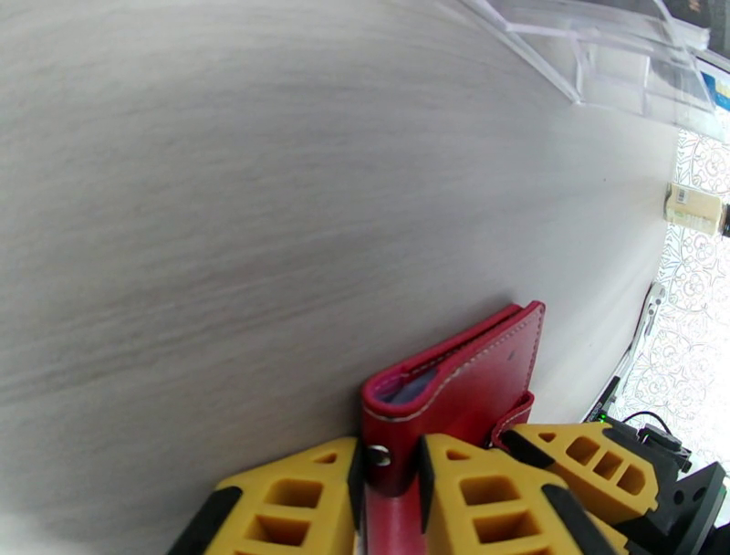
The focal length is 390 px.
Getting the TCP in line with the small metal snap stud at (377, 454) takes 0.2 cm to the left and 1.1 cm up.
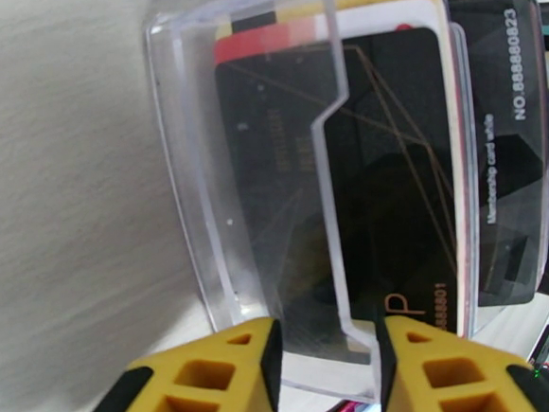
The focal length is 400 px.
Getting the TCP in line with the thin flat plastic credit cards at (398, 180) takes 1.4 cm to the right and 4.4 cm up.
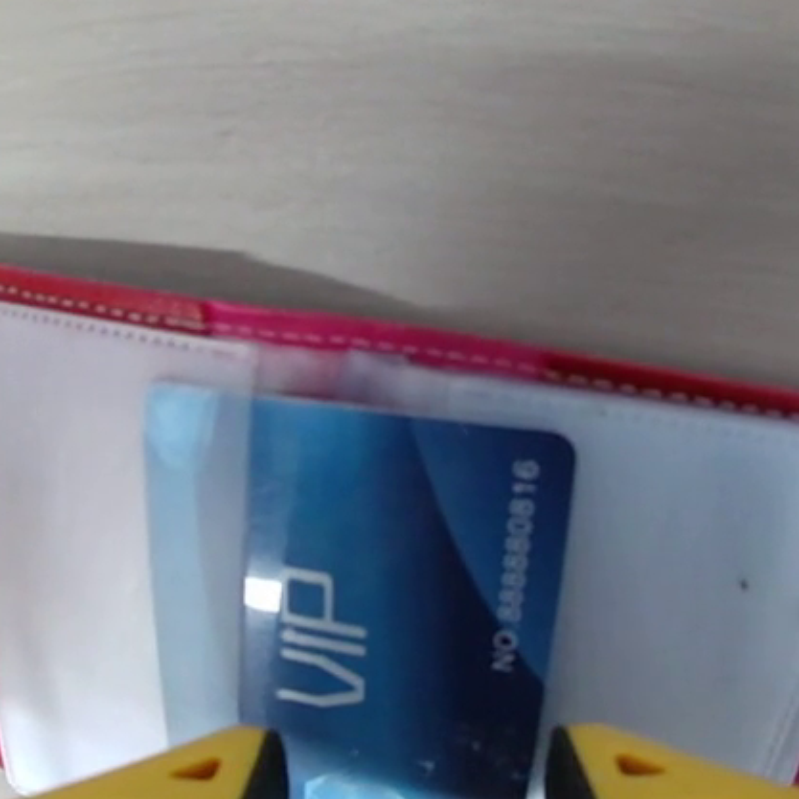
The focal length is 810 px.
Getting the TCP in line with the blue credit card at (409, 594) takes 0.5 cm to the left and 1.5 cm up.
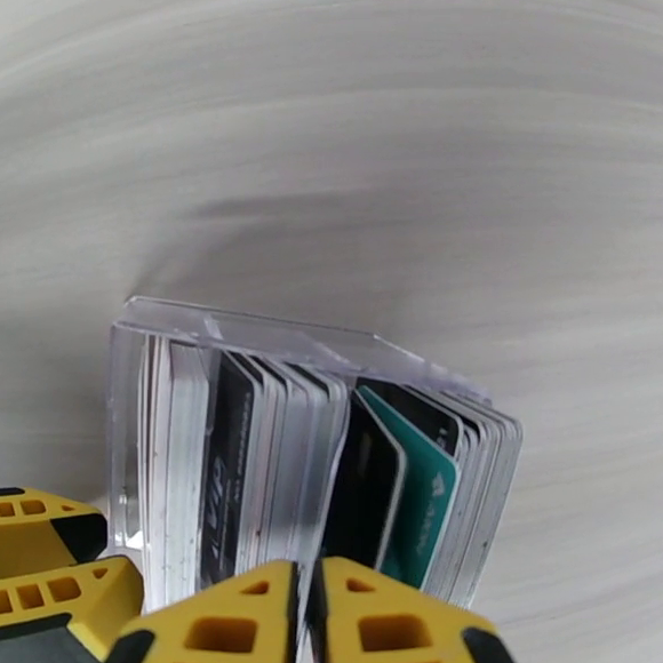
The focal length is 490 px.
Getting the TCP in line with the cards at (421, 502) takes 1.9 cm to the right and 1.4 cm up.
